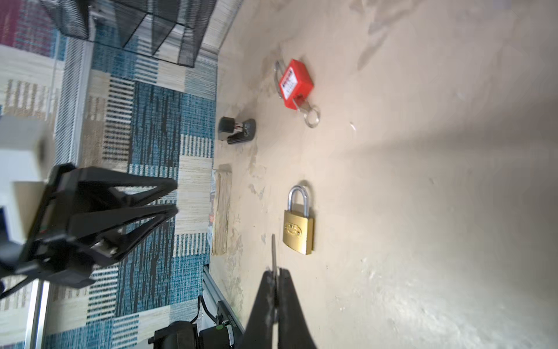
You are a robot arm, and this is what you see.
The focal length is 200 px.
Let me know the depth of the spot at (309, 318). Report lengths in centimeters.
I'd estimate 22.8 centimeters.
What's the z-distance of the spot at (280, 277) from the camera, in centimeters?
Maybe 8.6 centimeters.
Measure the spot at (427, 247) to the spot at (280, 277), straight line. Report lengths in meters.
Approximately 0.113 meters.
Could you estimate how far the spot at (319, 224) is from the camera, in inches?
The spot at (319, 224) sits about 8.8 inches away.
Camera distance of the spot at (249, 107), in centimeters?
The spot at (249, 107) sits about 41.8 centimeters away.
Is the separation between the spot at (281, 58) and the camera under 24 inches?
Yes.
